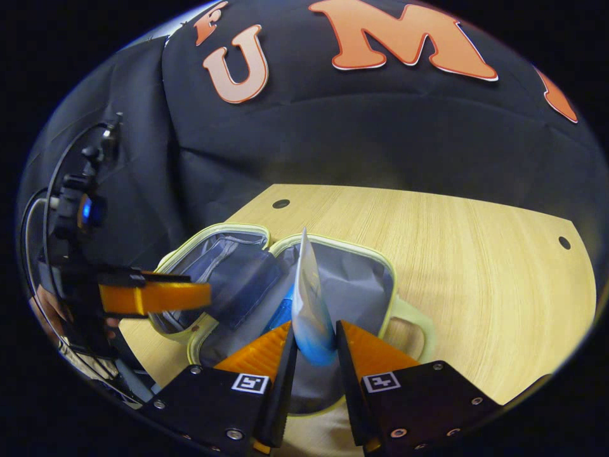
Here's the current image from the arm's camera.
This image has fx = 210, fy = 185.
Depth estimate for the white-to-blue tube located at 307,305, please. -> 10.9 centimeters
